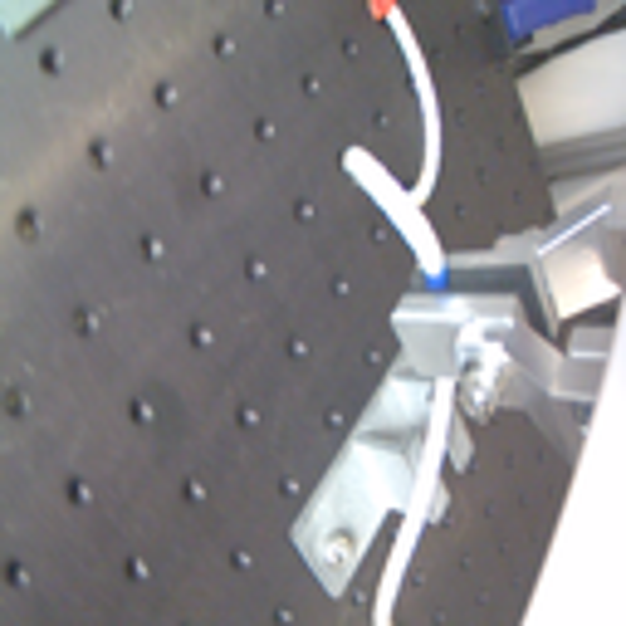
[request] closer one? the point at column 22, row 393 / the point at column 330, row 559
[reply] the point at column 22, row 393
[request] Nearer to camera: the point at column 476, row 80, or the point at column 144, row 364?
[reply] the point at column 144, row 364
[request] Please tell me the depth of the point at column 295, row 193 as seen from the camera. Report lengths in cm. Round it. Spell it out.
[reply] seventeen centimetres
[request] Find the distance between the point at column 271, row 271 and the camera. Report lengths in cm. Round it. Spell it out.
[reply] seventeen centimetres
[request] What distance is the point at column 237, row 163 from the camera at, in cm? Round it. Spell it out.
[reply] sixteen centimetres
